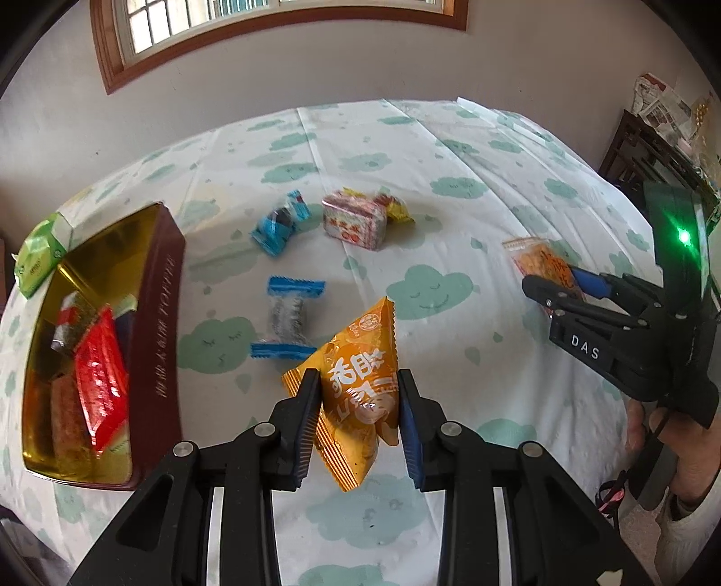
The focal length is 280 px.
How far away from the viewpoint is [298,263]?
21.4 cm

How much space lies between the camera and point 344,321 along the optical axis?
18.6 cm

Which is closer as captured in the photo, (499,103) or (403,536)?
(403,536)

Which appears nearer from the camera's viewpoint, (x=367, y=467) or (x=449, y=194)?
(x=367, y=467)

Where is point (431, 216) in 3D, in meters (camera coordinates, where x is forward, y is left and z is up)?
(0.243, -0.067, 0.084)

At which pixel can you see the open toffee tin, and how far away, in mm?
(167, 316), 170 mm

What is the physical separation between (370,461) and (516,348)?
13.2cm

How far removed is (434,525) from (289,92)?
4.153ft

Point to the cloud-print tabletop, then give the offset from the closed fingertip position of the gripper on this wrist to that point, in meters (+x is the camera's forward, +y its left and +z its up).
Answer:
[451, 158], offset (0.180, -0.120, 0.227)

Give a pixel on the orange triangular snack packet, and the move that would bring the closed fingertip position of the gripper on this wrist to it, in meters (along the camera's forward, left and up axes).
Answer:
(361,388), offset (-0.030, -0.001, 0.004)

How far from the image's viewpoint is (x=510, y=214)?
0.822ft

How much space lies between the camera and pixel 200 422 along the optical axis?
147 millimetres

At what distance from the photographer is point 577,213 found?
26.4cm

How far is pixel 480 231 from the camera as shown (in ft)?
0.77

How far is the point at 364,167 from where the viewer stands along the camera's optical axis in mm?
291

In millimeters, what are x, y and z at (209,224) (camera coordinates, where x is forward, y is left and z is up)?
(247, 153, 84)

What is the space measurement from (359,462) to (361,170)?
0.29 m

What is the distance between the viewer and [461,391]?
6.24 inches

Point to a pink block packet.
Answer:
(356,221)

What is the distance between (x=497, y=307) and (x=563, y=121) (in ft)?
6.01
